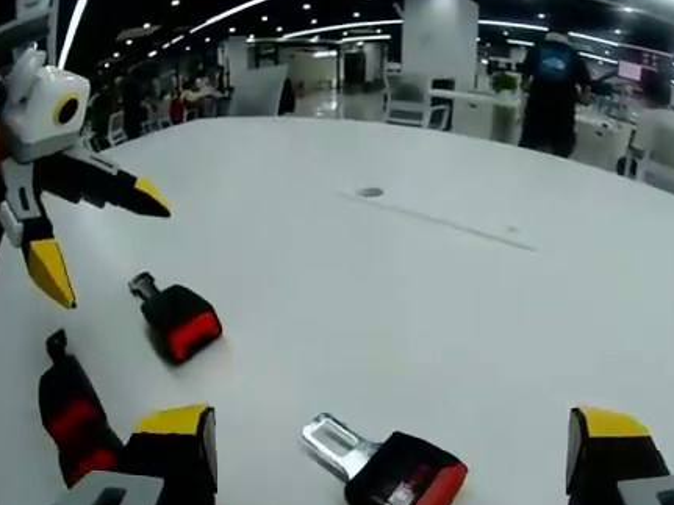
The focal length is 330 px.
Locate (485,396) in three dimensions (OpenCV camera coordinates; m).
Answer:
(0.093, 0.092, 0.182)

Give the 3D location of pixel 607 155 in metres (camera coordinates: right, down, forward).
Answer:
(2.498, -0.979, 2.254)

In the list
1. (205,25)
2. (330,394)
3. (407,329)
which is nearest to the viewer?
(330,394)

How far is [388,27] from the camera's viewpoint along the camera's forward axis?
4547 millimetres

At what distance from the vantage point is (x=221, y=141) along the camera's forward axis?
976 millimetres

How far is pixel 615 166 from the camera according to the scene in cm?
223.2

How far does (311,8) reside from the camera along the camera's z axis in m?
4.753

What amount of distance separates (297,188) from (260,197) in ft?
0.217

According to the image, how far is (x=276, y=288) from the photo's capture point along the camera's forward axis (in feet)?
0.988

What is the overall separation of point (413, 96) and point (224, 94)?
107.32 inches

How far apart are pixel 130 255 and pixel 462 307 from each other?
39.9cm

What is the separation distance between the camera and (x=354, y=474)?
14.3 cm

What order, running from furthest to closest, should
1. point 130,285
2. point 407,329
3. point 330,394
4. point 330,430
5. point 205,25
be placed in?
1. point 205,25
2. point 130,285
3. point 407,329
4. point 330,394
5. point 330,430

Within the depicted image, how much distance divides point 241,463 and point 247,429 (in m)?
0.024

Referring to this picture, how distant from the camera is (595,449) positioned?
0.153 feet

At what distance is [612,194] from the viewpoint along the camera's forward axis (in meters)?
0.530

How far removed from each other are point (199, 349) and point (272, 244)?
0.166 meters

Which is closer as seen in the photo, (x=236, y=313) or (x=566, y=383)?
(x=566, y=383)

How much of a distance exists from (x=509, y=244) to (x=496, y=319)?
142 millimetres

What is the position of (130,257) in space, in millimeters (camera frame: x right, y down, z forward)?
(-273, 2, 375)

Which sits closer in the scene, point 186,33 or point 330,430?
point 330,430

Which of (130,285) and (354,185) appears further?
(354,185)

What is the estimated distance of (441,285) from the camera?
289mm
